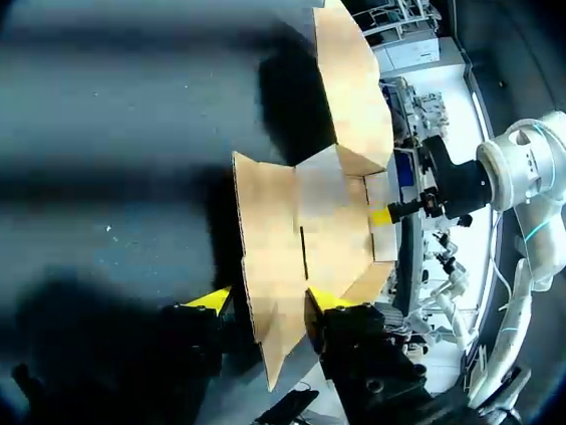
What distance is point <398, 175> from the camera at (centimetres)? No need to be exact. Spell it out. three hundred eighty-two centimetres
Estimate the distance between the camera and point <157, 300>. Give it in centimetres. No need to be exact. Spell it out. eight centimetres
Distance of point <121, 243> relative to point <193, 91> (centimetres)? No need to be exact. Spell it out. nine centimetres
What's farther from the viewpoint: point <121, 243> or point <238, 363>? point <238, 363>
Distance of point <439, 310> from camera < 90 centimetres? (yes/no) no
How far from the camera would you say point <193, 91> is (centimetres)? No need to be exact. Spell it out. ten centimetres
Camera distance of point <272, 273> (centimetres)? No need to be exact. Spell it out. twelve centimetres
